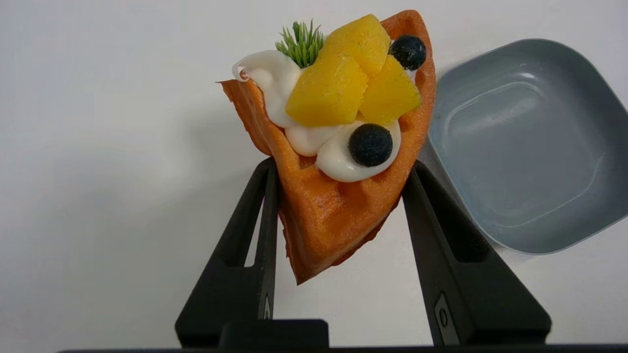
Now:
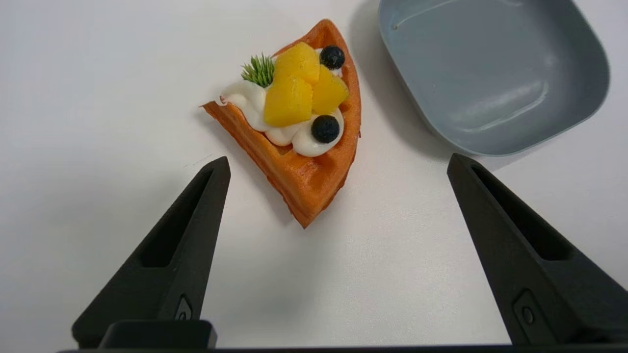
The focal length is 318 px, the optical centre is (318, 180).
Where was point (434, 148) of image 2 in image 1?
hidden
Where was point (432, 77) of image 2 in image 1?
[473, 168]
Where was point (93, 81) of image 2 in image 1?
[170, 178]
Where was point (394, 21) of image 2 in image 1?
[437, 115]
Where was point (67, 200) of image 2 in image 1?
[152, 290]
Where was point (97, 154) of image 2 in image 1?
[176, 247]
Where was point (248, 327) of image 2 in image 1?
out of view
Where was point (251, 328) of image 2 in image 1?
out of view
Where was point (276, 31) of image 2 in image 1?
hidden
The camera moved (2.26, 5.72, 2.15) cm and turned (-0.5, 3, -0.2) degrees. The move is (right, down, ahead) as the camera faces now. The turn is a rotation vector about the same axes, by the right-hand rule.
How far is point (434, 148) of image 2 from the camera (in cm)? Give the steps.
Same point in image 1: hidden, so can't triangulate
Estimated depth ≈ 20.0 cm
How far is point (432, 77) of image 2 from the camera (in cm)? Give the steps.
Same point in image 1: (473, 168)
Lens distortion: small
With the camera's turn undone = (473, 168) rotated by (0.5, -3, 0.2) degrees = (453, 166)
Parallax in y = 166 − 77 = 89 px
Pixels from centre = 166 − 180 = -14 px
Depth = (focal length × move down − pixels from centre × move ahead) ÷ parallax = (318 × 5.72 − (-14) × 2.15) ÷ 89 = (1818.96 − (-30.1)) ÷ 89 = 1849.06 ÷ 89 = 20.8 cm
